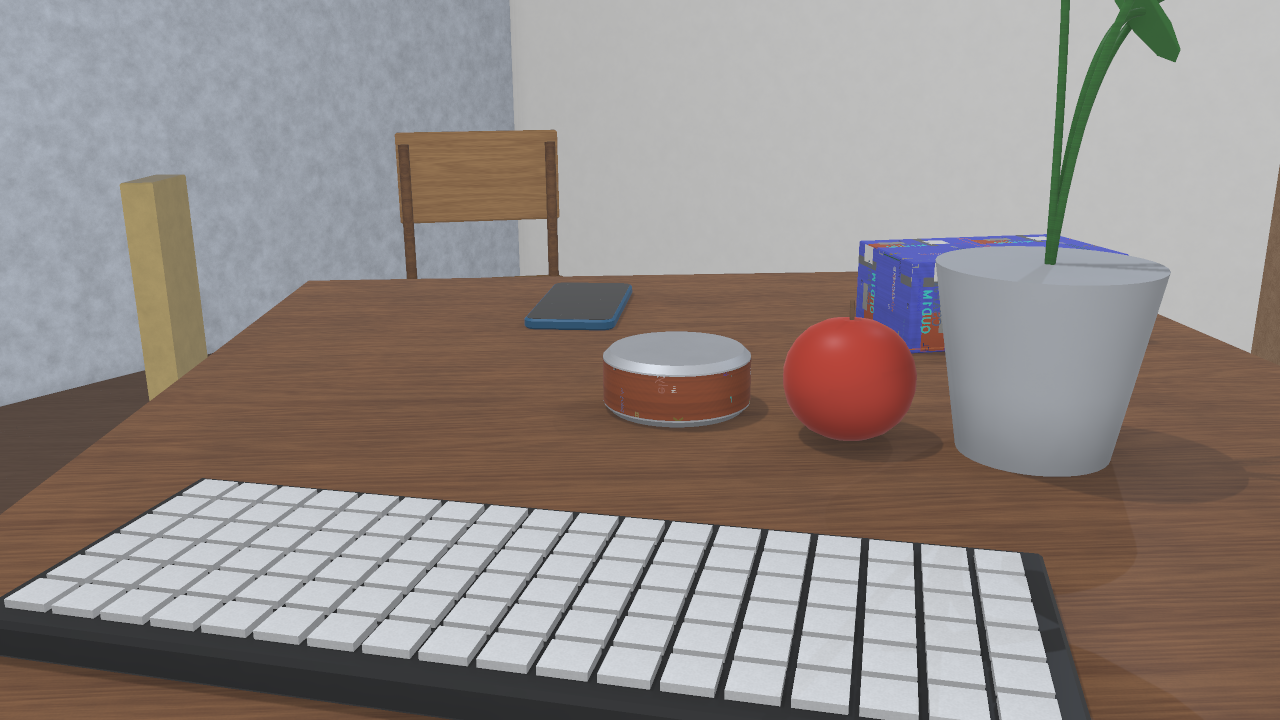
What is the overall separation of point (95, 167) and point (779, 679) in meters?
3.686

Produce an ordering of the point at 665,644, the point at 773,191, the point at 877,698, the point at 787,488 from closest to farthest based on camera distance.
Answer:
the point at 877,698, the point at 665,644, the point at 787,488, the point at 773,191

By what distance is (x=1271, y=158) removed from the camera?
342.6 cm

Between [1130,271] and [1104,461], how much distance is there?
0.092 meters

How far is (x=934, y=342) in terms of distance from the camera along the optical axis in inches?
28.31

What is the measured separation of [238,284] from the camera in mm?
3944

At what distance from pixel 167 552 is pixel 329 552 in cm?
6.0

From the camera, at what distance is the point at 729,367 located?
57.2cm

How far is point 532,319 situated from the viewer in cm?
79.2

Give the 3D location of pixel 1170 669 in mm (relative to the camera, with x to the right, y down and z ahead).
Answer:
(172, 100, 340)

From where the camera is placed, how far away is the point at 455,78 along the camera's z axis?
474.2cm

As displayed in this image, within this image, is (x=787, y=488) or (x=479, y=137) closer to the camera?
(x=787, y=488)

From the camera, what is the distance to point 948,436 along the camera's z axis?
557 mm

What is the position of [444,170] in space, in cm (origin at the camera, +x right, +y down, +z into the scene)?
(-51.2, -49.6, 274.5)

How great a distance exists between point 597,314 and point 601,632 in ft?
1.598

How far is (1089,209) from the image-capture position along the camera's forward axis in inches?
148.28

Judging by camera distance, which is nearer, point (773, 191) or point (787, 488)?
point (787, 488)
